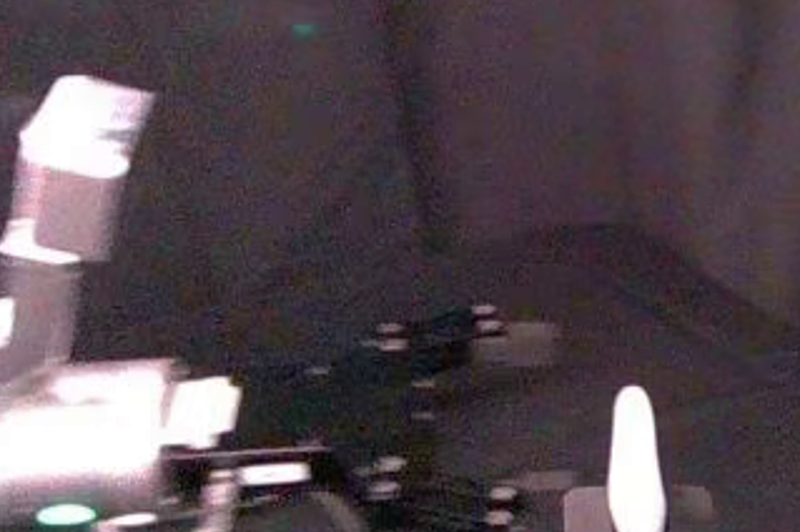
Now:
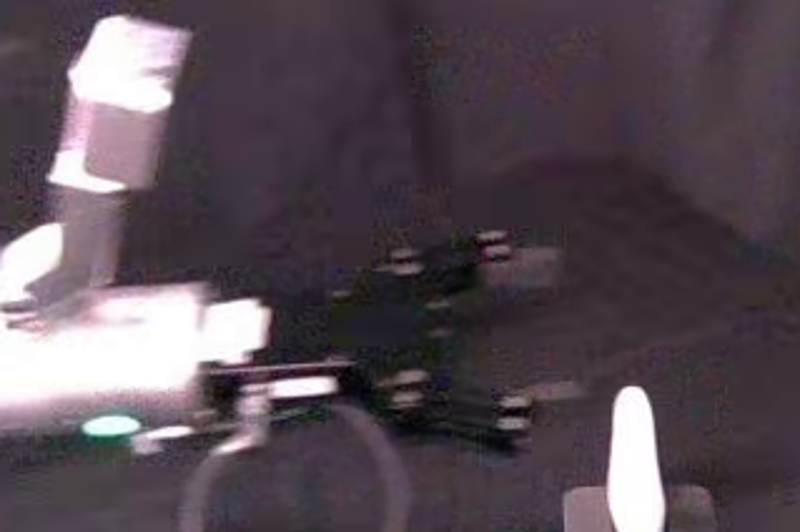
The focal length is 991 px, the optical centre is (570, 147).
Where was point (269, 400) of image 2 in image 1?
[238, 487]
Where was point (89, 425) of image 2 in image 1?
[42, 513]
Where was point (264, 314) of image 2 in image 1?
[235, 394]
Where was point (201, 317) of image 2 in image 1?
[168, 397]
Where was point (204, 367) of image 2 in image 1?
[167, 452]
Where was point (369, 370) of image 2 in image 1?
[347, 456]
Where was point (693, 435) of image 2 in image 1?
hidden
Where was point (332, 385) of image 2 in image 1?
[306, 472]
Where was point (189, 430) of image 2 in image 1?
[153, 518]
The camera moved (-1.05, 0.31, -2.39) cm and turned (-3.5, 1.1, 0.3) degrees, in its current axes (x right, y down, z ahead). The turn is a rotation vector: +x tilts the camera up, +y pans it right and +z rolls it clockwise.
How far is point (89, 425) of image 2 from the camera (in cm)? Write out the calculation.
Match in image 1: (42, 513)
Lens distortion: small
Without the rotation = (42, 513) rotated by (3.5, -1.1, -0.3) degrees = (30, 452)
Parallax in x = 30 - 89 = -59 px
Pixels from centre = 30 - 570 = -540 px
Depth = (focal length · move right - pixels from centre · move ahead) / parallax = (991 · (-1.05) - (-540) · (-2.39)) / (-59) = (-1040.55 - 1290.6) / (-59) = -2331.15 / (-59) = 39.5 cm
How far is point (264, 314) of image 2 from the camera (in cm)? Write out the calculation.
Match in image 1: (235, 394)
Lens distortion: small
Without the rotation = (235, 394) rotated by (3.5, -1.1, -0.3) degrees = (219, 334)
Parallax in x = 219 - 264 = -45 px
Pixels from centre = 219 - 570 = -351 px
Depth = (focal length · move right - pixels from centre · move ahead) / parallax = (991 · (-1.05) - (-351) · (-2.39)) / (-45) = (-1040.55 - 838.89) / (-45) = -1879.44 / (-45) = 41.8 cm
